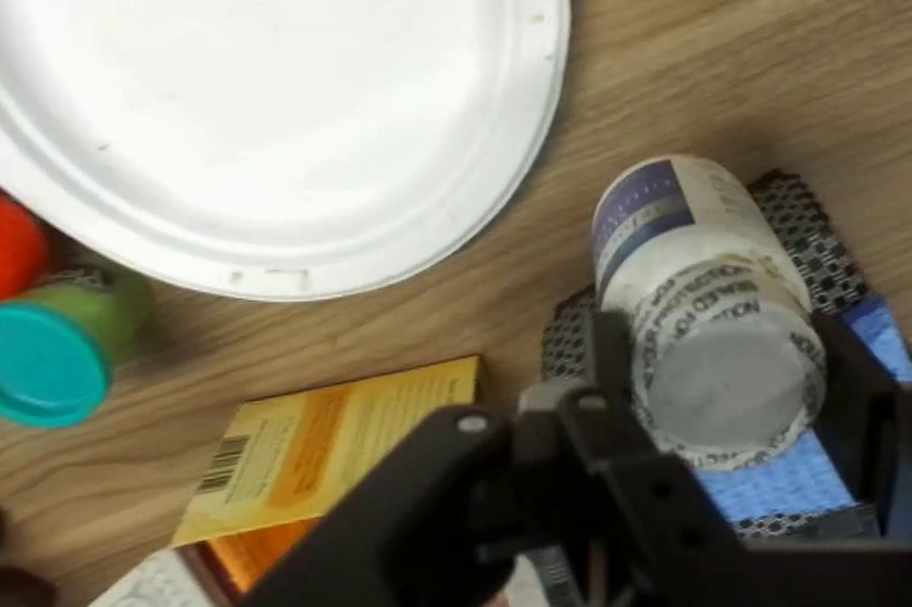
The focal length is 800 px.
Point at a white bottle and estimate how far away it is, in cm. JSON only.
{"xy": [684, 229], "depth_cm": 16.8}
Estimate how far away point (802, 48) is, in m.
0.285
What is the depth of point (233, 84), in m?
0.285
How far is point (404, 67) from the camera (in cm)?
28.3
